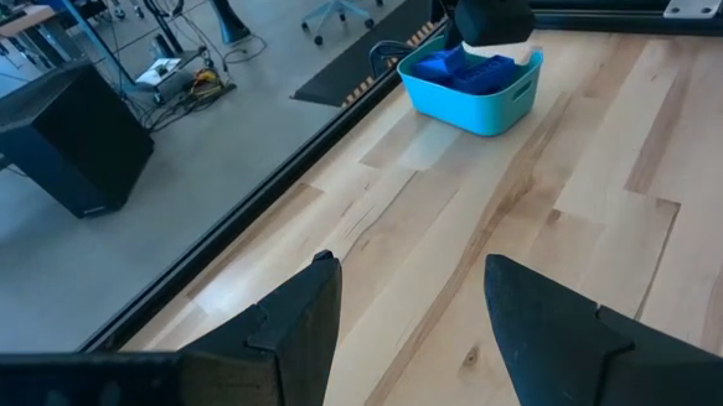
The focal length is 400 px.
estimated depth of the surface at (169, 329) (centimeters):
38
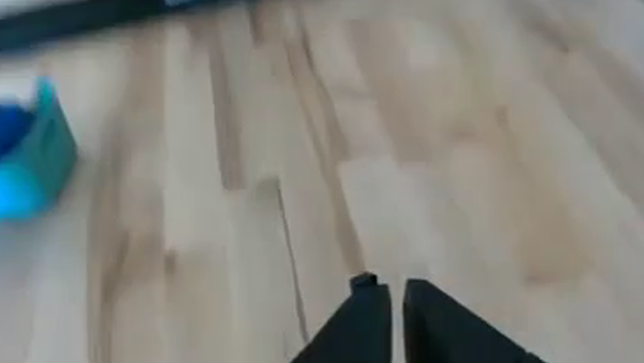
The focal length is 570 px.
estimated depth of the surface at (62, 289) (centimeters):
39
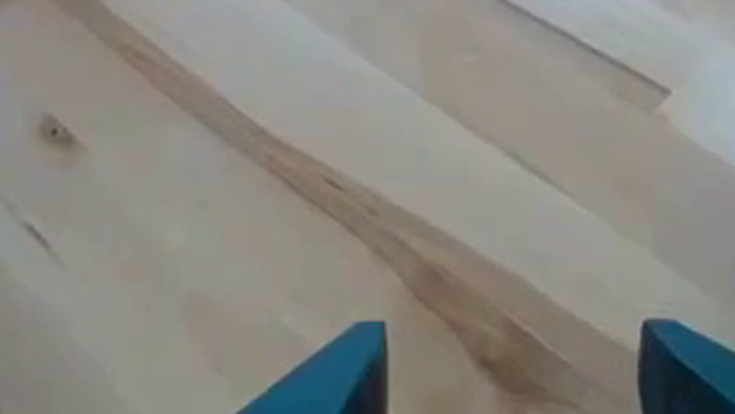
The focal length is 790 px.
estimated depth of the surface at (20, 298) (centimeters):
25
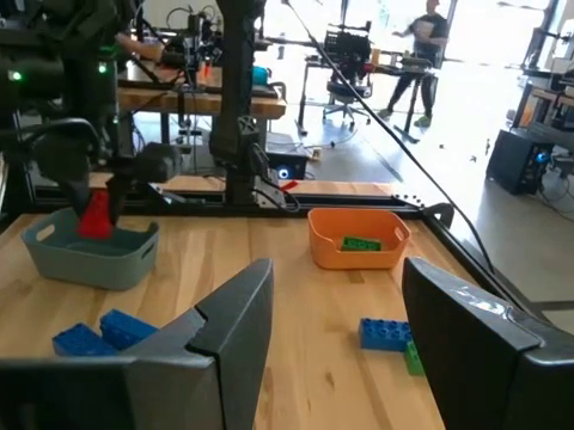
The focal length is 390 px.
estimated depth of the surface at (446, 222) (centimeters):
75
